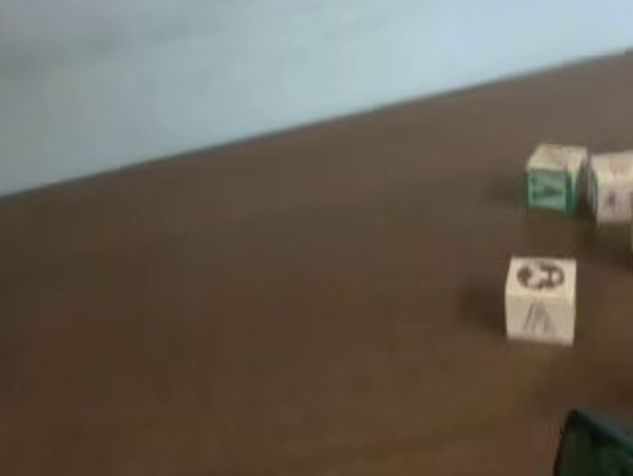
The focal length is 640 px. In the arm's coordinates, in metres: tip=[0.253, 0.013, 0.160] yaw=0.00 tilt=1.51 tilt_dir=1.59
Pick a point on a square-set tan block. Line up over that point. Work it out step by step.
Square-set tan block: at (543, 277)
Where the gripper would land: below the image
Gap right in the image ≈ 0.114 m
Gap up in the image ≈ 0.194 m
Image right, in the arm's axes = (cos(yaw), sin(yaw)) = (cos(0.00), sin(0.00)) = (1.000, 0.000)
Image up, in the arm's axes = (-sin(yaw), cos(yaw)) = (0.000, 1.000)
Move = gap right * image right + gap up * image up = 0.114 * (1.000, 0.000) + 0.194 * (0.000, 1.000) = (0.114, 0.194) m
New position = tip + move = (0.253, 0.013) + (0.114, 0.194) = (0.367, 0.207) m
Distance to move = sqrt(0.114^2 + 0.194^2) = 0.225 m
Lined up before moving (within 0.02 m)? 0.225 >= 0.02, so no
